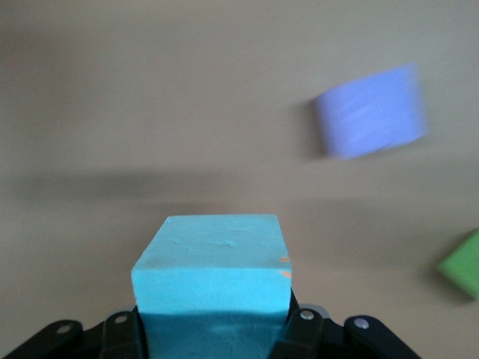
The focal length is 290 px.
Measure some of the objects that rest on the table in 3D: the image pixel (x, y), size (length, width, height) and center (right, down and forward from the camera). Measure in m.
- purple-blue cube: [382, 110], [0.107, 0.060, 0.060], [0.124, -0.061, 0.255] m

